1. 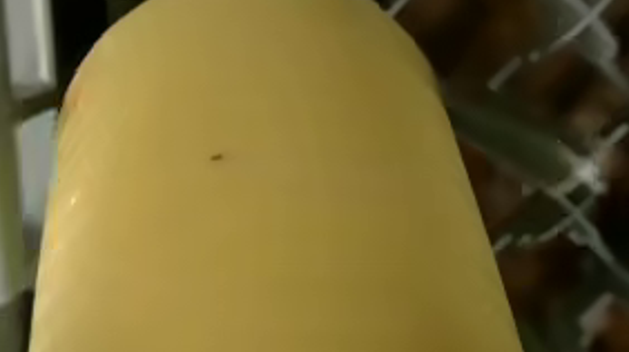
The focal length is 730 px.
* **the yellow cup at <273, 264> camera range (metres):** 0.07
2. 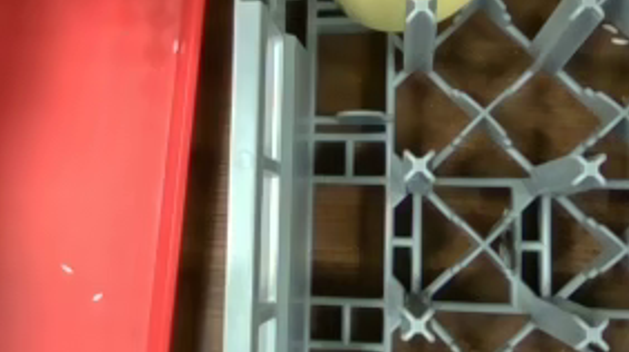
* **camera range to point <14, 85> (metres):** 0.36
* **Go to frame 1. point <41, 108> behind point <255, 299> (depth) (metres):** 0.07
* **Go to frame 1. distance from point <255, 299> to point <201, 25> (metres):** 0.05
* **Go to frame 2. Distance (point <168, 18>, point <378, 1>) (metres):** 0.12
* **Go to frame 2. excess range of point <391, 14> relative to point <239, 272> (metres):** 0.05
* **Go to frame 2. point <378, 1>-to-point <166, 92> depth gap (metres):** 0.07
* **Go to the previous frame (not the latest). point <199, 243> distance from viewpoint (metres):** 0.08
